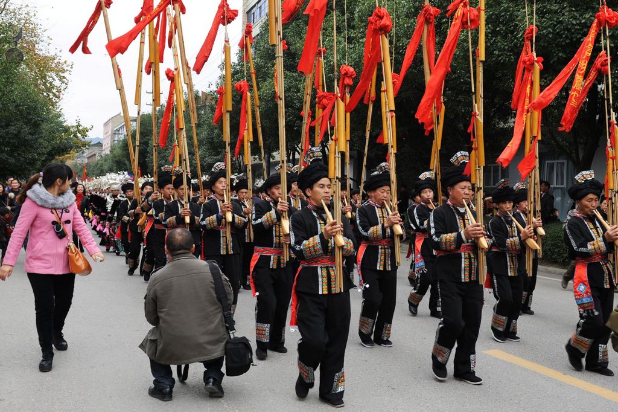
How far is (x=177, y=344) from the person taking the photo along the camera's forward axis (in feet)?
14.0

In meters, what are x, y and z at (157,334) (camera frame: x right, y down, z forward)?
(-1.14, 0.96, 4.40)

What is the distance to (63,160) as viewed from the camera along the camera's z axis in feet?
181

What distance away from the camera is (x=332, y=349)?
14.3 feet

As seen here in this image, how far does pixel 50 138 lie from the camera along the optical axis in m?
31.1

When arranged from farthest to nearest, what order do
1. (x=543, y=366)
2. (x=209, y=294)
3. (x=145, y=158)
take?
(x=145, y=158) → (x=543, y=366) → (x=209, y=294)

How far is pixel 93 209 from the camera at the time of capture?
707 inches

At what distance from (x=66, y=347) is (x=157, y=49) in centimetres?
414

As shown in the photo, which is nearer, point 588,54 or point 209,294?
point 209,294

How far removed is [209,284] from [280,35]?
2.21 meters

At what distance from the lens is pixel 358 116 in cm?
1780

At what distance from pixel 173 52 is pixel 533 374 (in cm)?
554

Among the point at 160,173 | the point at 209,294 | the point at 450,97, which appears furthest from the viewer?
the point at 450,97

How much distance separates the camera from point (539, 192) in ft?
20.6

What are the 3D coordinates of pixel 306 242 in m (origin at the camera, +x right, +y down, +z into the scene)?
(-0.02, 0.28, 4.51)

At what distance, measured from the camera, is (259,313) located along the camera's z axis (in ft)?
19.0

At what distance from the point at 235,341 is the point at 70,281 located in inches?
81.2

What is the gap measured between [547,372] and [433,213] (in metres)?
1.76

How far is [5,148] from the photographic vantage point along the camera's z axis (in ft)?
87.1

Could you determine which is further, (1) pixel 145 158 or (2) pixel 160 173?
(1) pixel 145 158

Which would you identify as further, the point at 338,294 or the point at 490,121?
the point at 490,121

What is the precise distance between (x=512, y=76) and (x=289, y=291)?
9.30 m

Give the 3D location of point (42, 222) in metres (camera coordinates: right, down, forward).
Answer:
(-2.42, 0.15, 5.35)
